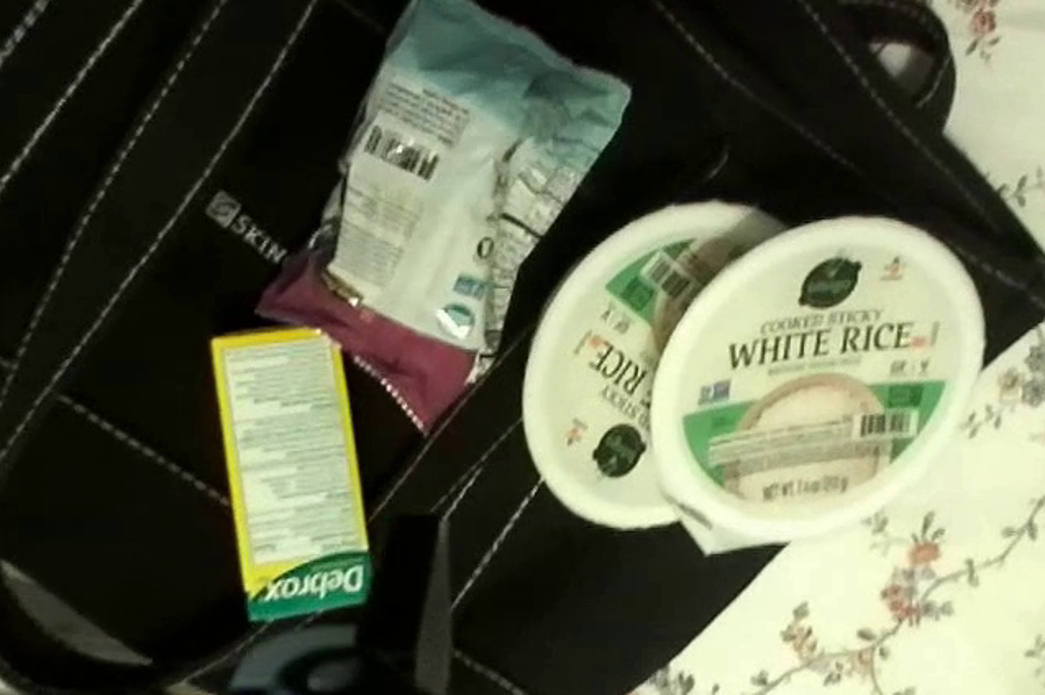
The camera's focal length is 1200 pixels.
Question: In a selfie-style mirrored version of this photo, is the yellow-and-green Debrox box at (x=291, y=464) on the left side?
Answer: No

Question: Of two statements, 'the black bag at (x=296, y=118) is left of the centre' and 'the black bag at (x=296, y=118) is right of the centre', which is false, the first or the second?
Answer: The second

